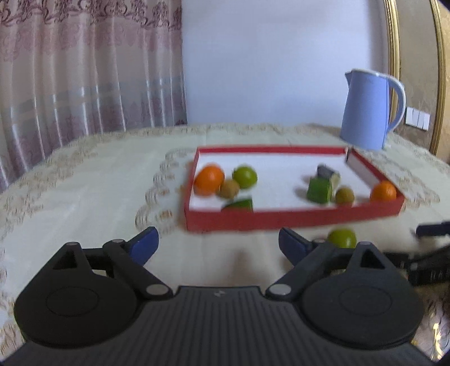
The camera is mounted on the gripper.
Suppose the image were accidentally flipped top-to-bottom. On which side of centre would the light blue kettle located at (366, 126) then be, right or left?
right
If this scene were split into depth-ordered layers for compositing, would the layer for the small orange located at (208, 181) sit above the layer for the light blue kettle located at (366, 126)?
yes
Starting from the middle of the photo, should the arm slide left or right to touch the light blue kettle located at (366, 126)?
right
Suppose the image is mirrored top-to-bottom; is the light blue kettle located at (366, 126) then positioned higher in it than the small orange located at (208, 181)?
no
